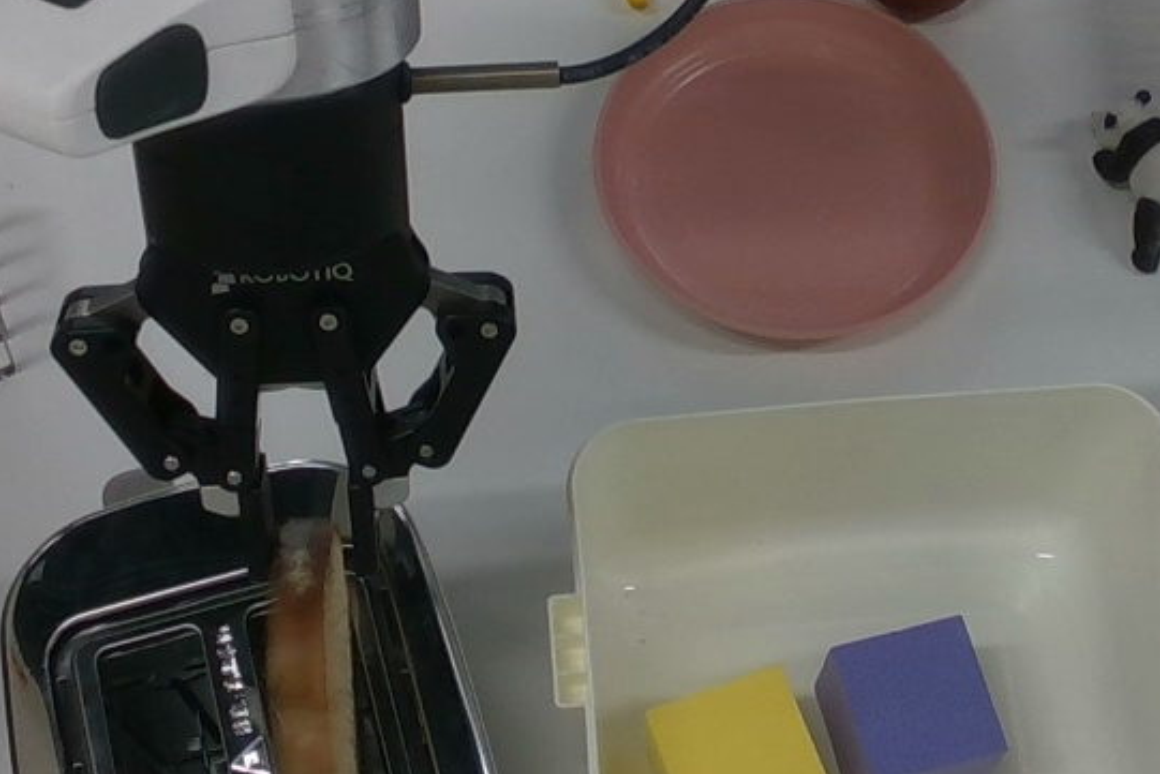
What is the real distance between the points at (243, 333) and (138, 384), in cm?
4.3
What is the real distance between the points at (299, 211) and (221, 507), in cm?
12.8
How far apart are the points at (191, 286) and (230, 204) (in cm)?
4.9
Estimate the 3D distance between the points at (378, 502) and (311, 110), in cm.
14.5
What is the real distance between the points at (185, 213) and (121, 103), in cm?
6.5
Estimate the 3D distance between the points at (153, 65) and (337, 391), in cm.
13.8
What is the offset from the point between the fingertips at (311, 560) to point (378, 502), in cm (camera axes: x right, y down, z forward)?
2.5, -2.0, -1.9
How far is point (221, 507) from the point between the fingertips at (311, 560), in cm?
3.8
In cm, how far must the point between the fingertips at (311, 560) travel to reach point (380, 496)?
3.9
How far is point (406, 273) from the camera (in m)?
0.56
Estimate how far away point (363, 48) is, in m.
0.49
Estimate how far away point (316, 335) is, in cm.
55.3
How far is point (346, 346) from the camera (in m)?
0.56
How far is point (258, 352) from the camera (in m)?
0.56
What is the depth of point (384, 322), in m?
0.56
